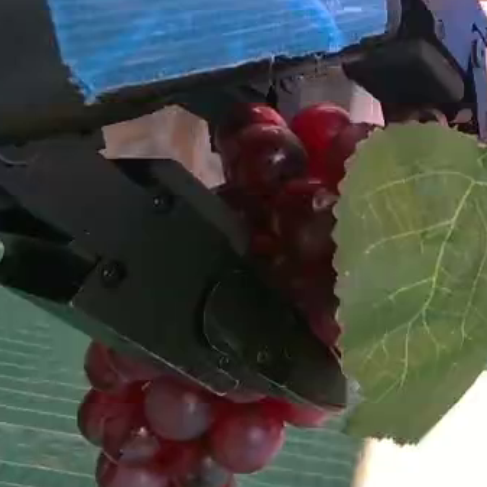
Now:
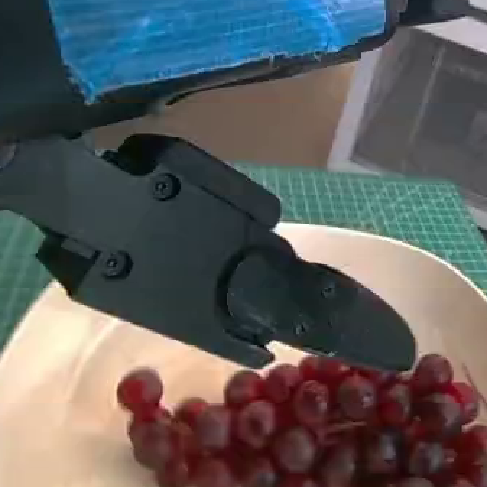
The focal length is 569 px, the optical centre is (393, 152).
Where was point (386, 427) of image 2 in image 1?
out of view
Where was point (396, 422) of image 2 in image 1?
out of view
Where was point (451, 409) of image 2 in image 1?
out of view
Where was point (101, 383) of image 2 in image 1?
out of view
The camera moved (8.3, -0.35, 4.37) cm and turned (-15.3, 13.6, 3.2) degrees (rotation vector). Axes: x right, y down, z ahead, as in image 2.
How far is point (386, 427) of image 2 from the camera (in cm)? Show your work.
In image 1: out of view, so can't triangulate
Depth by eye ≈ 23.5 cm
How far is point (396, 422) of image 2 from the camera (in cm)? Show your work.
In image 1: out of view, so can't triangulate
Depth by eye ≈ 23.5 cm
